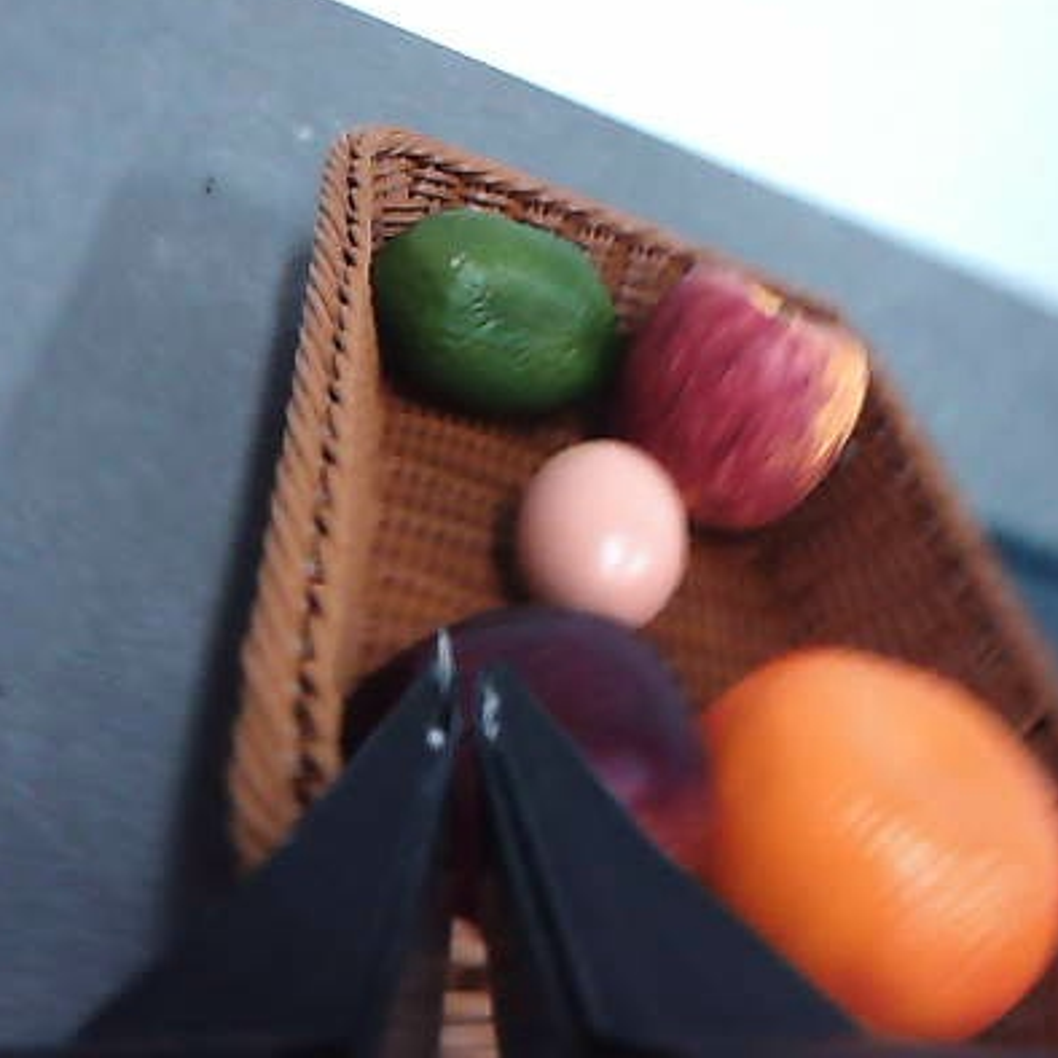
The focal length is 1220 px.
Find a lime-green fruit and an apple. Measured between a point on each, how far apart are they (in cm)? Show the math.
Lime-green fruit: pixel (495, 307), depth: about 34.7 cm
Apple: pixel (742, 396), depth: about 34.3 cm
Offset in the image plane: about 7.4 cm
Depth offset = 34.7 - 34.3 = 0.4 cm
Total distance = sqrt(offset in the image plane^2 + depth offset^2) = sqrt(7.4^2 + 0.4^2) = 7.4 cm
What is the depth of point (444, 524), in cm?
32.8
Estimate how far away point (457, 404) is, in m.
0.37
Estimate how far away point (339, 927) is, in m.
0.08
